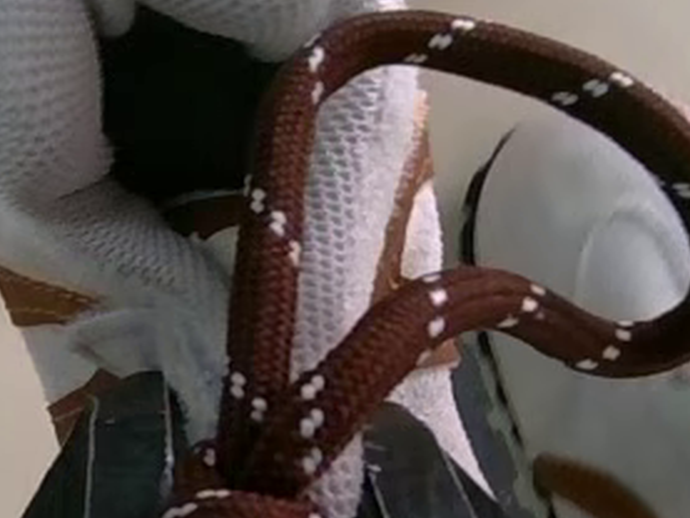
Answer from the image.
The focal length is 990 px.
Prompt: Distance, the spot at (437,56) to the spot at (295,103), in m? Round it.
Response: about 0.01 m

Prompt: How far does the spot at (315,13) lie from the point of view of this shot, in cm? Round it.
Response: about 8 cm

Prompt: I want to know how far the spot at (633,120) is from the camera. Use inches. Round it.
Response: about 3 in

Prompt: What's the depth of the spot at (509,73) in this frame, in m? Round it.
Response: about 0.07 m

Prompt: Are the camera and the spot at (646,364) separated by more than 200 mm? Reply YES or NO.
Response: NO

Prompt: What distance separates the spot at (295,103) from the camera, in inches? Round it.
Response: about 3 in

